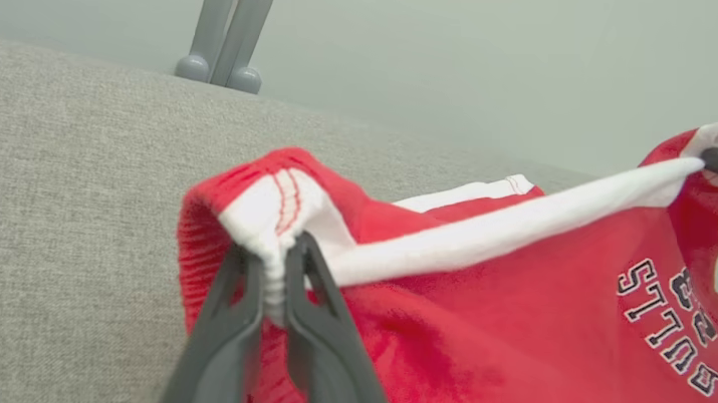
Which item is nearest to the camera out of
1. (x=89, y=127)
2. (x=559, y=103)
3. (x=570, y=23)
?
(x=89, y=127)

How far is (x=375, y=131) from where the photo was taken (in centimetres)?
35.9

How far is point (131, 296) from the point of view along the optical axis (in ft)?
0.513

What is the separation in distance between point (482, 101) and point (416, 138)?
436mm

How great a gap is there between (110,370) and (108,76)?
0.187 m

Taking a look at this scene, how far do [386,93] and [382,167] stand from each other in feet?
1.394

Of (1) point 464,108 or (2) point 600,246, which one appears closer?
(2) point 600,246

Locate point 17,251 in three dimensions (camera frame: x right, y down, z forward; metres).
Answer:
(-0.114, 0.016, 0.146)

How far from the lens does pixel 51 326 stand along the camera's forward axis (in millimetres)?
135

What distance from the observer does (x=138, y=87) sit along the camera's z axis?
0.264 meters

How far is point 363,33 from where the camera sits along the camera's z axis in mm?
636

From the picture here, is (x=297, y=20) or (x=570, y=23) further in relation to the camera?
(x=570, y=23)

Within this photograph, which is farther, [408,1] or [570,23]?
[570,23]

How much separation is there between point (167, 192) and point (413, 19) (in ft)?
1.708

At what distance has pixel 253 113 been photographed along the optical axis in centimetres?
29.7

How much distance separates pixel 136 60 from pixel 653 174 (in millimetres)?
527

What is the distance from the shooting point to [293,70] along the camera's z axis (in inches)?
25.20

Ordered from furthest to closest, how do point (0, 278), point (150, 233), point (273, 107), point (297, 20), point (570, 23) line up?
point (570, 23) > point (297, 20) > point (273, 107) > point (150, 233) > point (0, 278)

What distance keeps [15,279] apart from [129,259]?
0.039 m

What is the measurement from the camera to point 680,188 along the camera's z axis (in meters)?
0.259

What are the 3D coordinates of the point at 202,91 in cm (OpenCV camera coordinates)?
(-9.7, -7.0, 29.8)

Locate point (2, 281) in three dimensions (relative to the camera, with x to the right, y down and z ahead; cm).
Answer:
(-11.3, 2.5, 13.7)

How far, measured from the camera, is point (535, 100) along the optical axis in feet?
2.689
